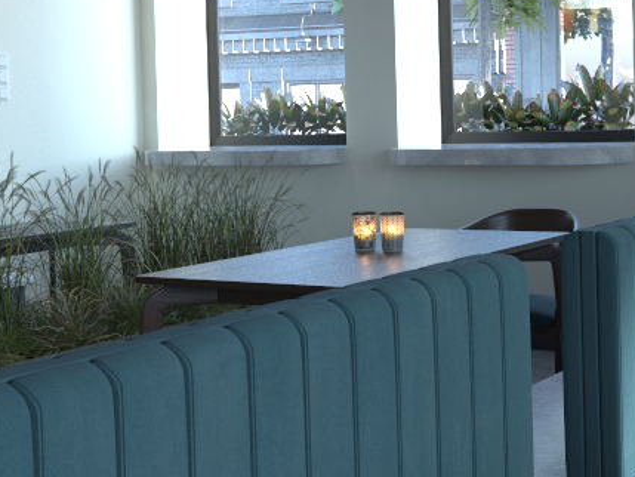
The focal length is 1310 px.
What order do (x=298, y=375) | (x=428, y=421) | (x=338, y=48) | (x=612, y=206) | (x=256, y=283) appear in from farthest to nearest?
(x=338, y=48)
(x=612, y=206)
(x=256, y=283)
(x=428, y=421)
(x=298, y=375)

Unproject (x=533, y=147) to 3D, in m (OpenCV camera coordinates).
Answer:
(1.02, -0.43, 6.12)

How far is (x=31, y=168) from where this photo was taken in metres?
7.04

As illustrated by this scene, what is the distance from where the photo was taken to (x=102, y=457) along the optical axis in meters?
1.34

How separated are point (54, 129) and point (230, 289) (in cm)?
371

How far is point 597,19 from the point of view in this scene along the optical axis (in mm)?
6635

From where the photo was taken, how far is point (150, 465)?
140 centimetres

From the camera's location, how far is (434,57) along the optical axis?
7.10 metres

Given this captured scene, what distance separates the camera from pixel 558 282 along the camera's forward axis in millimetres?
4496

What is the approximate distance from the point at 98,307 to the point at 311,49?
141 inches

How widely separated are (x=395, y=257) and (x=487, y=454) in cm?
191

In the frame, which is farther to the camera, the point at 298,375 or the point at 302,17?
the point at 302,17

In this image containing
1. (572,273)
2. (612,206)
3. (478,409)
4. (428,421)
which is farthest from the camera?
(612,206)

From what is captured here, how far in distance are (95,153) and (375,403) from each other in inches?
230

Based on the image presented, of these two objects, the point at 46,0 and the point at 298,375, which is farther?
the point at 46,0

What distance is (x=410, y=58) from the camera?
689cm

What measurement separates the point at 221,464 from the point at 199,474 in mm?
37

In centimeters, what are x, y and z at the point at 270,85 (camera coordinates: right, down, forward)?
(-28, -91, 782)

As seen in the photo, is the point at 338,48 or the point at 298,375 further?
the point at 338,48

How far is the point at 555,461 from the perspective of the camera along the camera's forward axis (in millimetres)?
2776

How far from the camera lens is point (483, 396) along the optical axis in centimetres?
203

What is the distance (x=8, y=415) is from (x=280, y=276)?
7.71 ft

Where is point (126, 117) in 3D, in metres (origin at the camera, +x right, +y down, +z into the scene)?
(-1.10, -0.70, 7.62)
